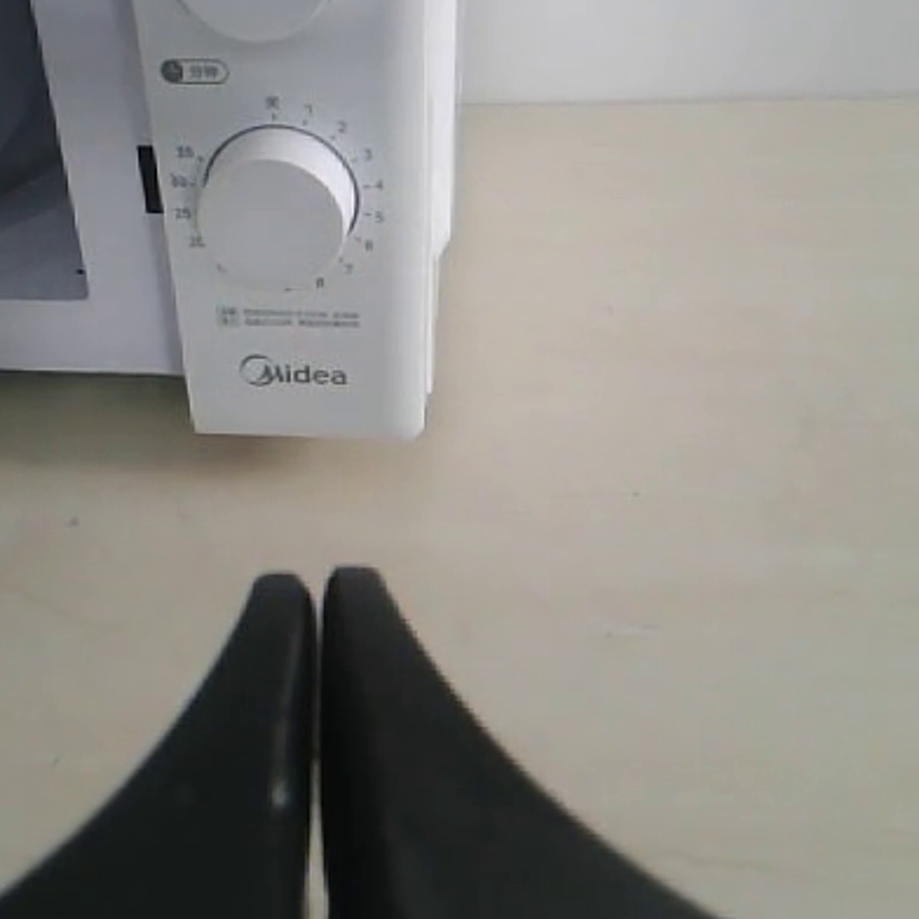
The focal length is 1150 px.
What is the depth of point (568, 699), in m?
0.317
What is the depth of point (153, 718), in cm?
31.9
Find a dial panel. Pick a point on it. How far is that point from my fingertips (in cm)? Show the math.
Where the fingertips would meet: pixel (314, 653), depth ≈ 12.0 cm
Dial panel: pixel (280, 209), depth ≈ 32.2 cm
Ahead = object depth - fingertip depth = 32.2 - 12.0 = 20.2 cm
Right of the fingertips ≈ -1.0 cm
Down from the fingertips ≈ -7.0 cm
Straight-line distance = √(ahead² + right² + down²) = √(20.2² + (-1.0)² + (-7.0)²) = 21.4 cm
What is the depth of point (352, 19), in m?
0.301
